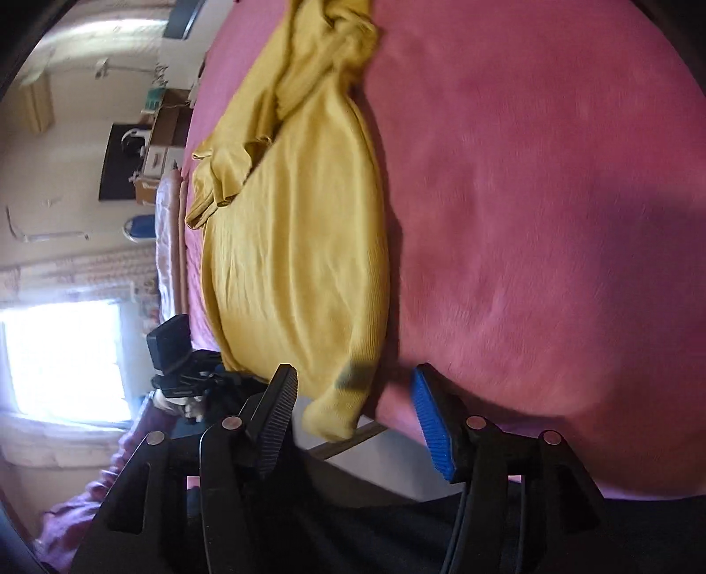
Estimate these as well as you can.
1. From this vantage point, how far off is the surface at (223, 428)?
(A) 0.120 meters
(B) 0.064 meters
(B)
2. Range to the surface at (373, 193)?
(A) 0.197 meters
(B) 0.109 meters
(C) 0.060 meters
(D) 0.358 meters
(B)
3. Compared with the surface at (380, 299), is the surface at (516, 439) farther from the camera?
(A) No
(B) Yes
(A)
